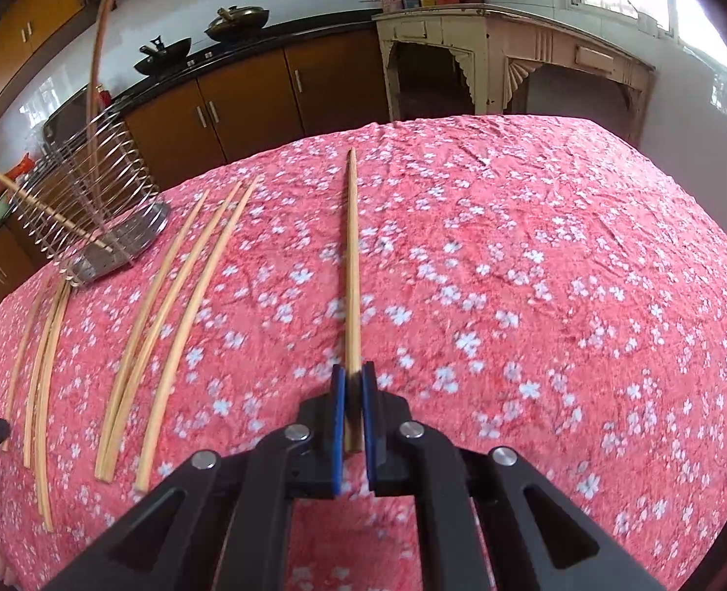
Looking through the camera, pixel column 295, row 175 is about 0.248 metres away.
The real-world distance between pixel column 362, row 165 and pixel column 489, row 105 is approximately 0.491 metres.
From where the picture was taken, pixel column 362, row 165 is about 0.245 metres away.
Between pixel column 299, row 355 and pixel column 491, row 122, the lens is nearest to pixel column 299, row 355.
When pixel column 489, row 105 and pixel column 539, row 340 are compared by camera distance, the farther is pixel column 489, row 105.
